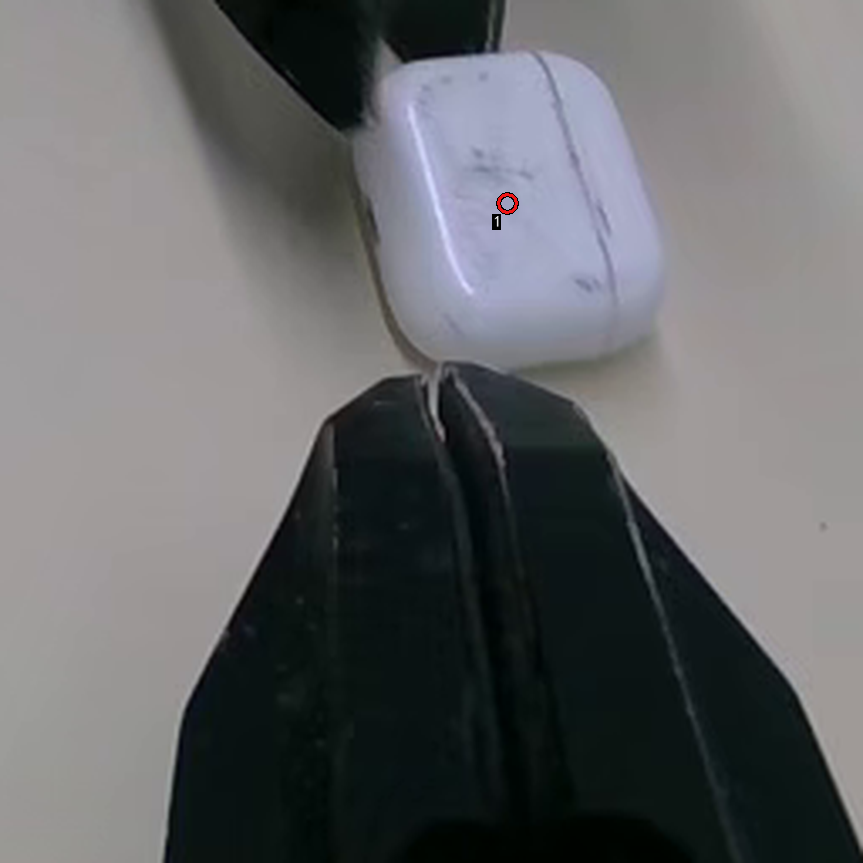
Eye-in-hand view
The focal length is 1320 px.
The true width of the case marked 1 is 4.5 centimeters.
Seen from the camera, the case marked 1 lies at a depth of 20.1 centimeters.
